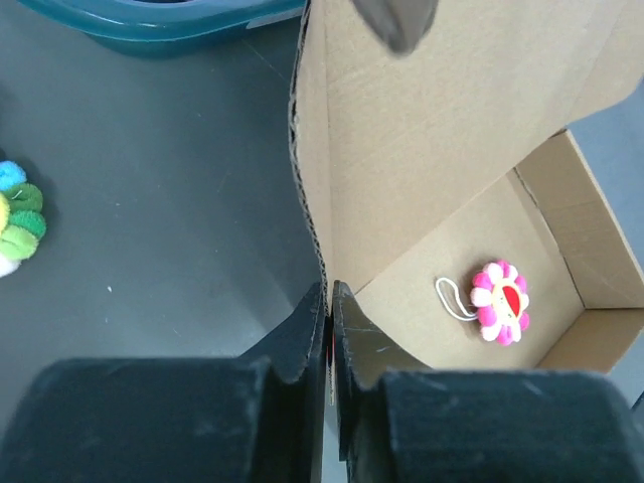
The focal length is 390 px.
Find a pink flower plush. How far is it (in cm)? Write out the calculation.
Position in the image: (499, 297)
Edge pixels: (490, 263), (513, 341)
Span in pixels = sqrt((513 - 490)^2 + (341 - 263)^2) = 81 px
Actual span: about 7.0 cm
Distance from the camera = focal length * actual span / span in pixels = 390 * 7.0 / 81 = 33.7 cm
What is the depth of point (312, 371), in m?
0.072
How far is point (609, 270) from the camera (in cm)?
35.6
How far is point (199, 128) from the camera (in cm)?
26.5
